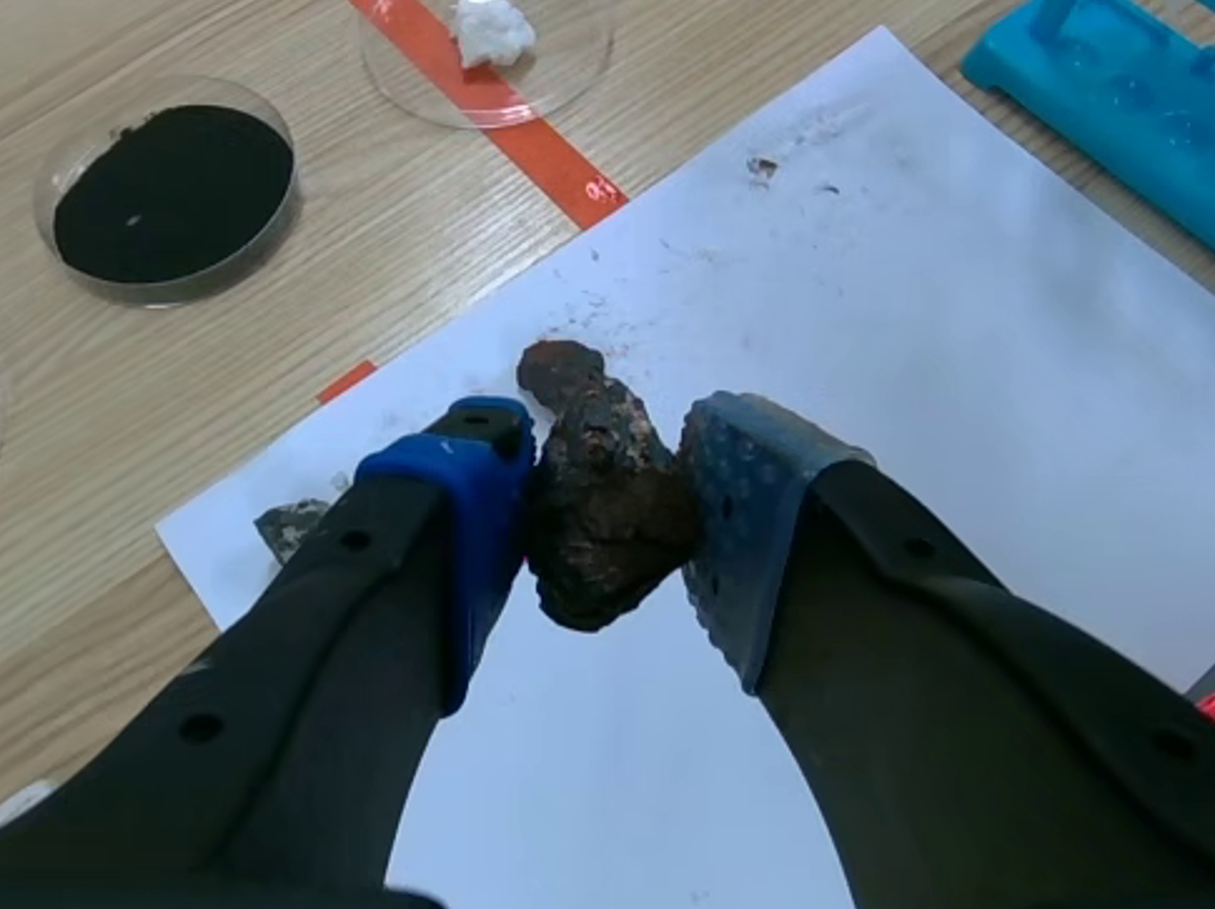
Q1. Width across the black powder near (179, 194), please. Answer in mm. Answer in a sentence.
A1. The width of the black powder near (179, 194) is 79 millimetres.

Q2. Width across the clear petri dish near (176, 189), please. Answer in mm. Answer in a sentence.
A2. The clear petri dish near (176, 189) is roughly 95 millimetres across.

